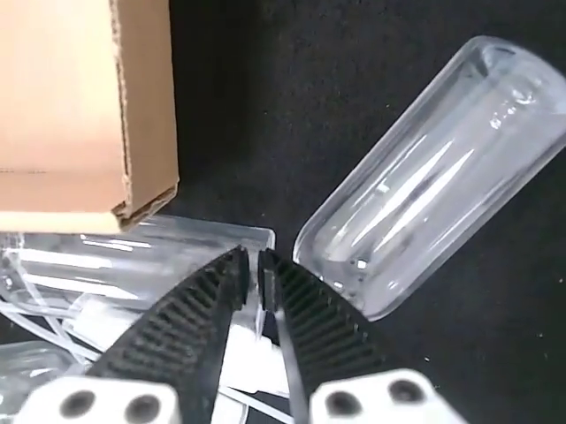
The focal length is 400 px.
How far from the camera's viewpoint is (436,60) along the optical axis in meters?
0.142

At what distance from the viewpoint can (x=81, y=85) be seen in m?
0.153

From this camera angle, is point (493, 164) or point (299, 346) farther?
point (493, 164)

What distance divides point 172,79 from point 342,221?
8.3 cm

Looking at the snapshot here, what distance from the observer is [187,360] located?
86 mm

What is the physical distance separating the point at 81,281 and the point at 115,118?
0.068 m

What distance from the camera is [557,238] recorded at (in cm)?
15.6

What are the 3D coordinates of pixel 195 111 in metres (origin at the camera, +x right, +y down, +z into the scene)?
(-0.031, -0.036, 0.152)

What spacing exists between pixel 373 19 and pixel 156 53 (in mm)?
75

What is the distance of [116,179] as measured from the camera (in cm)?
14.8

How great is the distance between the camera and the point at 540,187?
151 mm

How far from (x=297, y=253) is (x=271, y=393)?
65 mm

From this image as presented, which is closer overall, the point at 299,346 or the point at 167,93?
the point at 299,346

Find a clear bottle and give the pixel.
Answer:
[424,177]

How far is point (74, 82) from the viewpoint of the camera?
0.153 m

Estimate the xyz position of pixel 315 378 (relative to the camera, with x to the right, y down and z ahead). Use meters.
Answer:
(0.008, 0.035, 0.083)

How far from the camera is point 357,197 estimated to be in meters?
0.155
